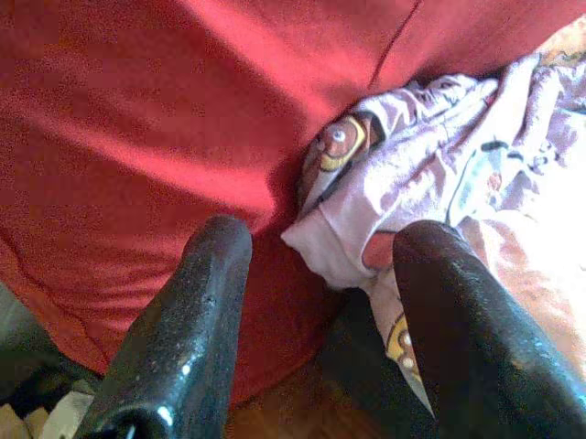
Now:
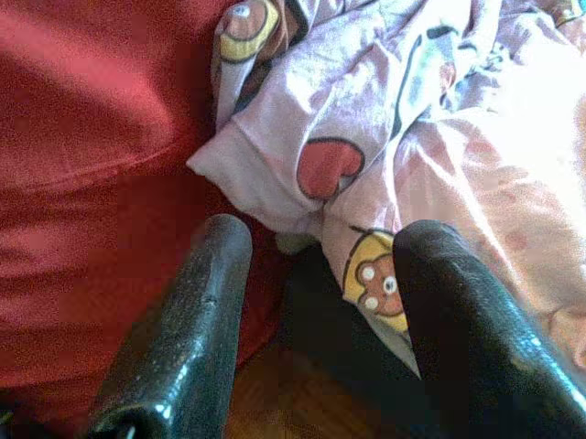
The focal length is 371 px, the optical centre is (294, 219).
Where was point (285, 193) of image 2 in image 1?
[350, 264]
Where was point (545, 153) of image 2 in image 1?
[568, 261]
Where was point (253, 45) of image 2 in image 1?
[344, 160]
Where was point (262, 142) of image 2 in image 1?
[339, 228]
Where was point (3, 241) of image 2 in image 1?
[153, 284]
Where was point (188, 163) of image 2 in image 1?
[282, 236]
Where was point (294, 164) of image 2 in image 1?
[361, 247]
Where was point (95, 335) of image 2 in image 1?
hidden
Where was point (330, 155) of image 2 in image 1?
[390, 242]
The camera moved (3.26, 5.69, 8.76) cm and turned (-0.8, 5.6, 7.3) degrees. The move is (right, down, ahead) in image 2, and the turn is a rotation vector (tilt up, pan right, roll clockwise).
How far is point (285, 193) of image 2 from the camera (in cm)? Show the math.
Same point in image 1: (350, 264)
Lens distortion: small
Without the rotation = (350, 264) rotated by (0.8, -5.6, -7.3) degrees = (318, 253)
Parallax in y = 253 - 193 = 60 px
Pixels from centre = 253 - 219 = 34 px
Depth = (focal length * move down - pixels from centre * move ahead) / parallax = (371 * 5.69 - 34 * 8.76) / 60 = (2110.99 - 297.84) / 60 = 1813.15 / 60 = 30.2 cm
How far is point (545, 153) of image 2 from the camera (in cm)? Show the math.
Same point in image 1: (568, 261)
Lens distortion: small
Without the rotation = (568, 261) rotated by (0.8, -5.6, -7.3) degrees = (518, 223)
Parallax in y = 223 - 153 = 70 px
Pixels from centre = 223 - 219 = 4 px
Depth = (focal length * move down - pixels from centre * move ahead) / parallax = (371 * 5.69 - 4 * 8.76) / 70 = (2110.99 - 35.04) / 70 = 2075.95 / 70 = 29.7 cm
